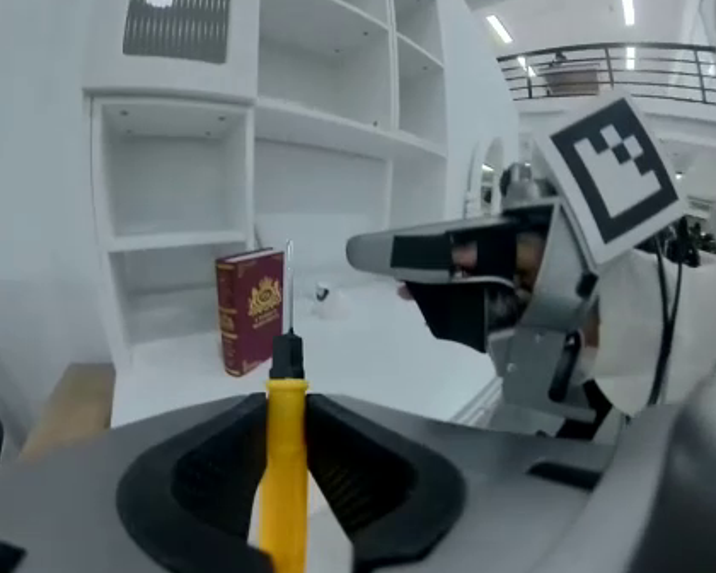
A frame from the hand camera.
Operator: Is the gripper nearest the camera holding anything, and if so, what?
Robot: A yellow-handled screwdriver
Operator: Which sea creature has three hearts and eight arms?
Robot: An octopus
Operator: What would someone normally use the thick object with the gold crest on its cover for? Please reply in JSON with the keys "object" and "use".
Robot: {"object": "book", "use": "reading"}
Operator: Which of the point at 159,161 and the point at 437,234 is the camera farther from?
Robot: the point at 159,161
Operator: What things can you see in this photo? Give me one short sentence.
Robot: I can see a yellow-handled screwdriver, a dark red book, white shelves and desk, a second gripper with a black-and-white marker, and a railing in the background.
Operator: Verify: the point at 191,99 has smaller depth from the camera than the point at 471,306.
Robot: no
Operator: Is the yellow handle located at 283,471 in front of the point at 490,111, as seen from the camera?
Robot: yes
